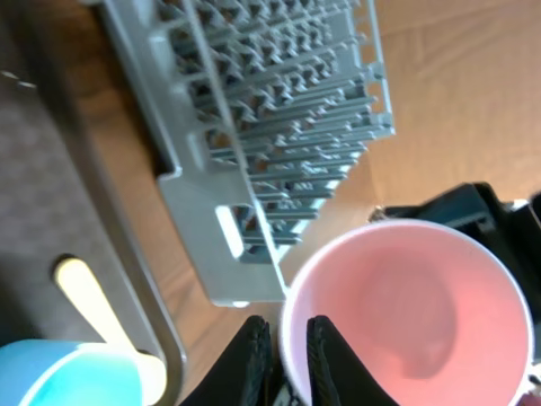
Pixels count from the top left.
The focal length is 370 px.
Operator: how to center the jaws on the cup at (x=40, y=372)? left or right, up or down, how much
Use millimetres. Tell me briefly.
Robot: Jog 123 millimeters to the left and 85 millimeters down.
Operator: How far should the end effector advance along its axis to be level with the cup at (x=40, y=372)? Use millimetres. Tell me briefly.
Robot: Around 56 millimeters forward.
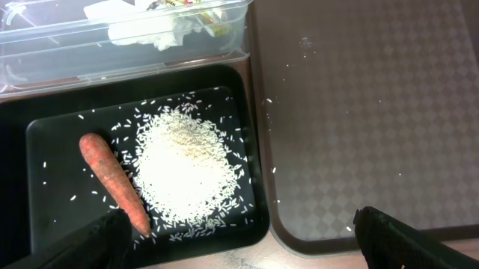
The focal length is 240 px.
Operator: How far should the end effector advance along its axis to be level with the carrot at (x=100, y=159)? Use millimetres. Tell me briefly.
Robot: Around 144 millimeters forward.
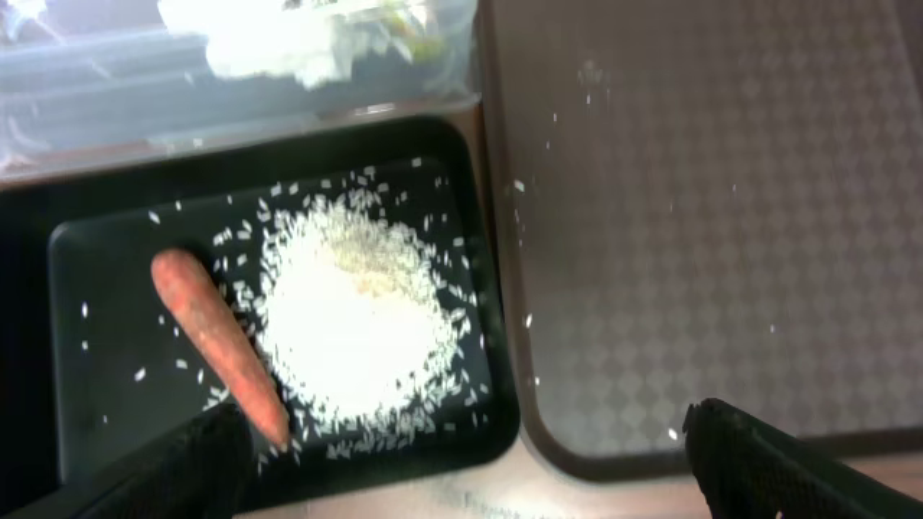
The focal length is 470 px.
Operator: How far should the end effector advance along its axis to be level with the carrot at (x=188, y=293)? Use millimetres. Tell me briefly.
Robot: Around 147 millimeters forward.
